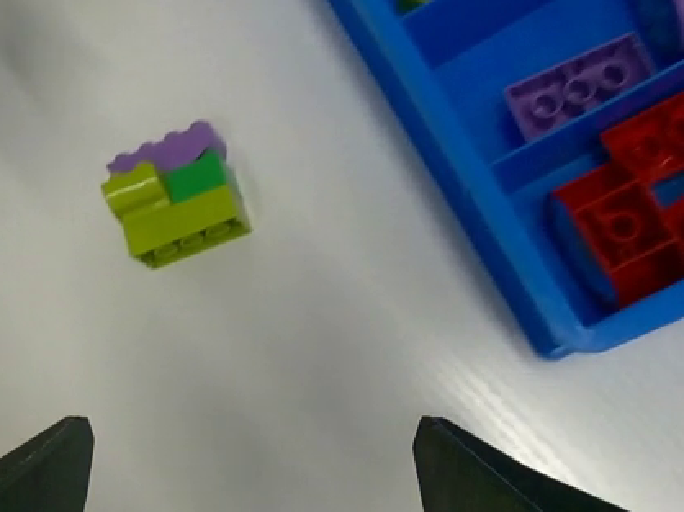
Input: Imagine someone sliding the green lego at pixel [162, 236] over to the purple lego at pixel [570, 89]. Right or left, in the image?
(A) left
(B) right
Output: B
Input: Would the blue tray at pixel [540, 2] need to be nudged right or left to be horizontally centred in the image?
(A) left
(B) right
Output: A
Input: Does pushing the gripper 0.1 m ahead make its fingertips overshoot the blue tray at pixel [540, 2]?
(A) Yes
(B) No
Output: B
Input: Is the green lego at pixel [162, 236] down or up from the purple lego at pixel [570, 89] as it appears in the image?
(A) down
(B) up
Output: A
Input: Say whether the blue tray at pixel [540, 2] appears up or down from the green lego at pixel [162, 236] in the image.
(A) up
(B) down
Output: A
